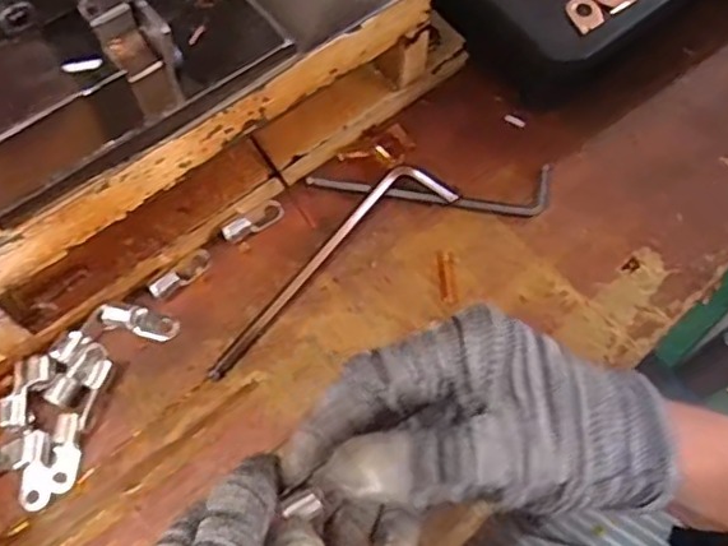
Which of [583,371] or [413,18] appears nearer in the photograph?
[583,371]

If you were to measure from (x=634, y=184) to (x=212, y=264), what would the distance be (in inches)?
8.55

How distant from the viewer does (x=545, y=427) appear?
0.230 metres

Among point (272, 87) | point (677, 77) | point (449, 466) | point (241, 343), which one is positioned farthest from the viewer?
point (677, 77)

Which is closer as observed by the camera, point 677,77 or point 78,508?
point 78,508

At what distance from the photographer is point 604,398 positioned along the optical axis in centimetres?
24.1

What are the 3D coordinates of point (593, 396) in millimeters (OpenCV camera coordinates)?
(75, 40, 239)

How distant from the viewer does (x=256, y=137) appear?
364 mm

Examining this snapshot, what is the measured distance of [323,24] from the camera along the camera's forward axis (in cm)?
31.2

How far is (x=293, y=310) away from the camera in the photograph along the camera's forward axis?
346mm

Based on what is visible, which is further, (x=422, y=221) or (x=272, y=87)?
(x=422, y=221)

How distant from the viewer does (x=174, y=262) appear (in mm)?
350

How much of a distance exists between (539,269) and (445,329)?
0.127 meters

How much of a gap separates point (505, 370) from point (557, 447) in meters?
0.029

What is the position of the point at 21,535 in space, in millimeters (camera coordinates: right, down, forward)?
(-141, 107, 308)

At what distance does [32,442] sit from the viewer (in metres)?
0.316

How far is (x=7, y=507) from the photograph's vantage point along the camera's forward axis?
31.2 centimetres

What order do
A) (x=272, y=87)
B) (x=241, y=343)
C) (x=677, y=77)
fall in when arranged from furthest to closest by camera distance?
(x=677, y=77) → (x=241, y=343) → (x=272, y=87)

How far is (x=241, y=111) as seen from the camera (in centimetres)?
30.4

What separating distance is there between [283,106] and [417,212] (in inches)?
3.46

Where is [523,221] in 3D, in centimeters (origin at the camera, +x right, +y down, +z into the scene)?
(7.9, -2.6, 36.7)

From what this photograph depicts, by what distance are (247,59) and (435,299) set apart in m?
0.137

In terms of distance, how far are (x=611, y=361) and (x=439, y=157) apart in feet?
0.440
